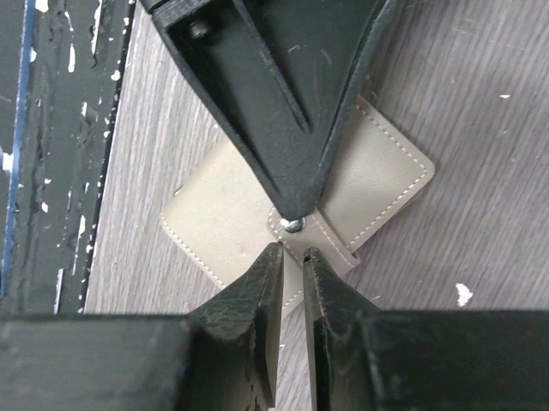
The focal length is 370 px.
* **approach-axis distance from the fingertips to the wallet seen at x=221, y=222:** 0.02 metres
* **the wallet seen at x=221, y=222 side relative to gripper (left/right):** Left
